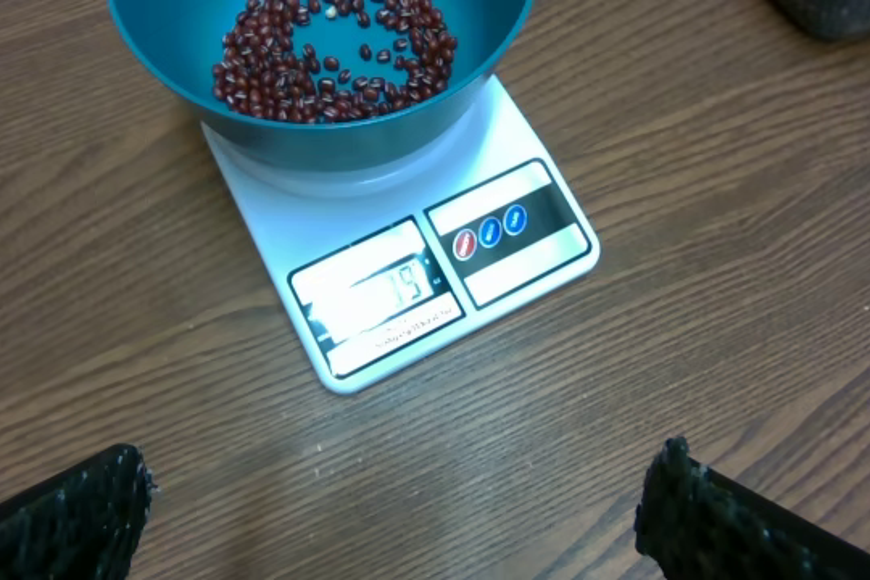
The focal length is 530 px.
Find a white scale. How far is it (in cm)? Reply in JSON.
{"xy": [411, 247], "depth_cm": 25.1}
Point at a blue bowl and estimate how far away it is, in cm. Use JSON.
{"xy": [171, 29], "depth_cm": 22.2}
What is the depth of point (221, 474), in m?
0.238
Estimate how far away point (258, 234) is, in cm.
25.0
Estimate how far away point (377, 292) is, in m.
0.245
